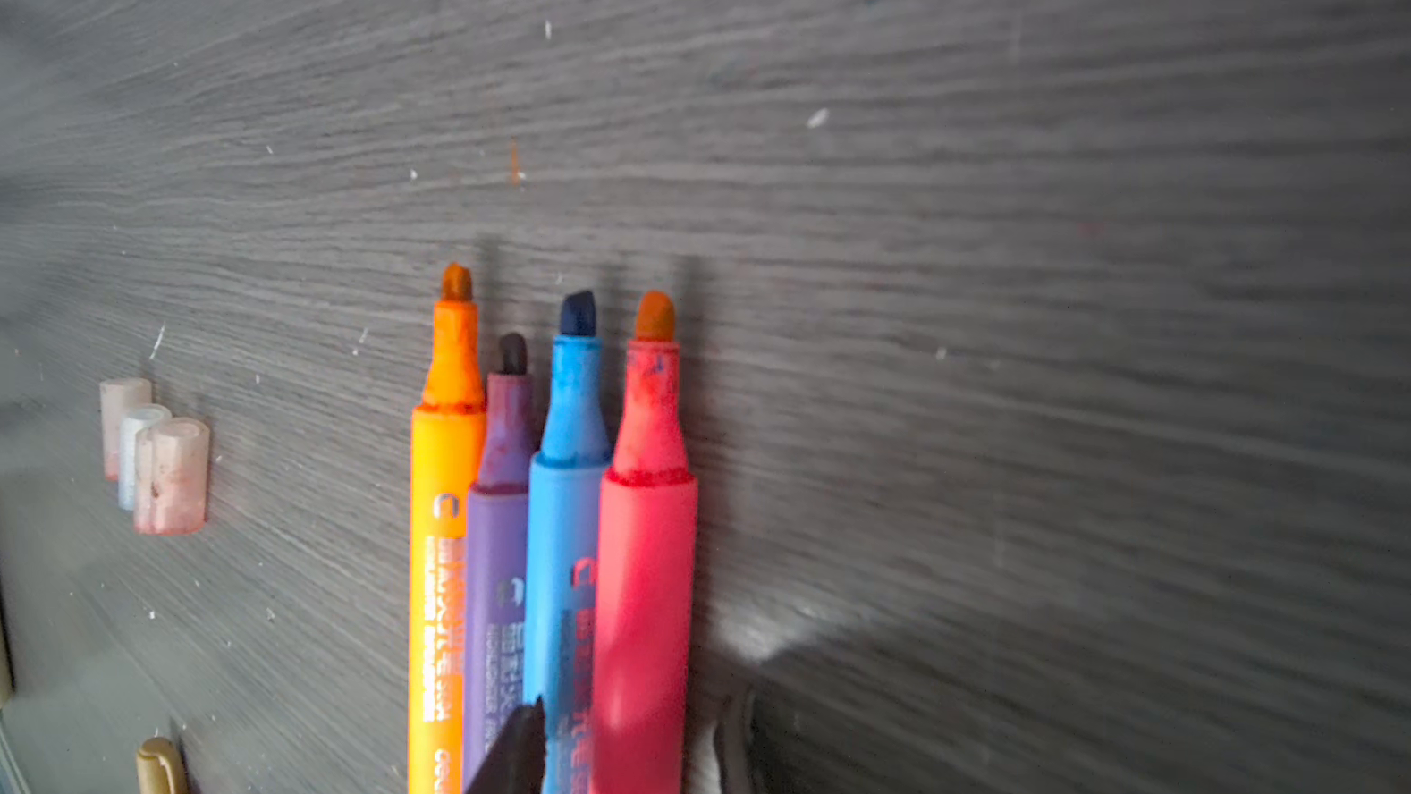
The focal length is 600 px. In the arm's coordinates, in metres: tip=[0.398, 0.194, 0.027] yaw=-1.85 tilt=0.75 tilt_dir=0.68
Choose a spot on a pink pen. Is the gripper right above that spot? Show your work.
Pink pen: pixel (642, 573)
Where the gripper would land: (631, 732)
Offset right in the picture ≈ 0.003 m
Offset up in the picture ≈ 0.025 m
Picture right, in the arm's axes = (cos(yaw), sin(yaw)) = (cos(-1.85), sin(-1.85)) = (-0.276, -0.961)
Picture up, in the arm's axes = (-sin(yaw), cos(yaw)) = (0.961, -0.276)
Move = offset right × picture right + offset up × picture up = 0.003 × (-0.276, -0.961) + 0.025 × (0.961, -0.276) = (0.023, -0.010) m
Target = tip + move = (0.398, 0.194) + (0.023, -0.010) = (0.421, 0.184) m
Distance to move = √(0.023² + (-0.010)²) = 0.025 m
Lined up (within 0.02 m)? 0.025 ≥ 0.02, so no
